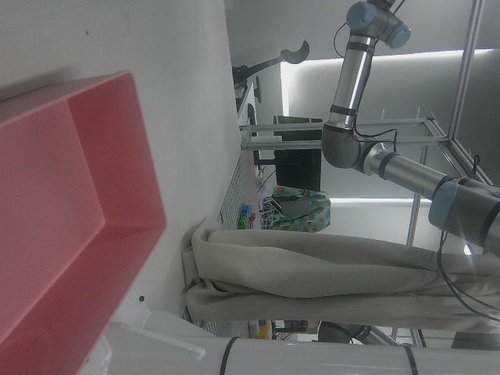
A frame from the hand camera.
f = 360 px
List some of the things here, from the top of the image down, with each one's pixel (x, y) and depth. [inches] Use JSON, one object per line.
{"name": "pink plastic box", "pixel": [82, 212], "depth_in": 20.2}
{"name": "beige cloth", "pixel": [251, 274], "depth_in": 33.6}

